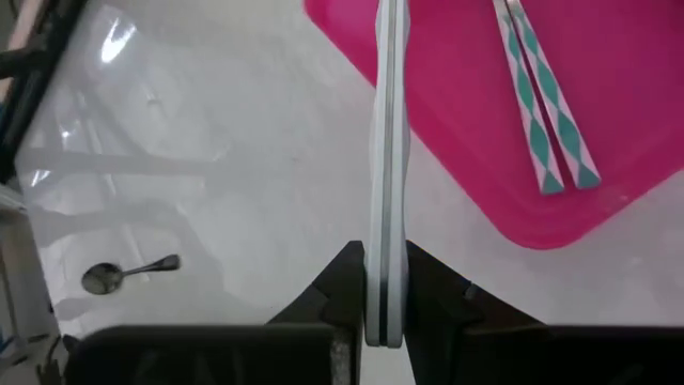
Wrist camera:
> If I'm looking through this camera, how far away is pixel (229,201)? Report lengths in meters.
I'd say 0.322 m.
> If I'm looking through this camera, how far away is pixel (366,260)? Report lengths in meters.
I'd say 0.089 m.
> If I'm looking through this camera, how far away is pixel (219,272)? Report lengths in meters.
I'd say 0.329 m.
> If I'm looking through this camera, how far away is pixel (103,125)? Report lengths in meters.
I'd say 0.445 m.
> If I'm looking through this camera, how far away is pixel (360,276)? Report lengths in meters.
I'd say 0.078 m.
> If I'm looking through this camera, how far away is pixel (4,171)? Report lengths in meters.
I'd say 0.597 m.
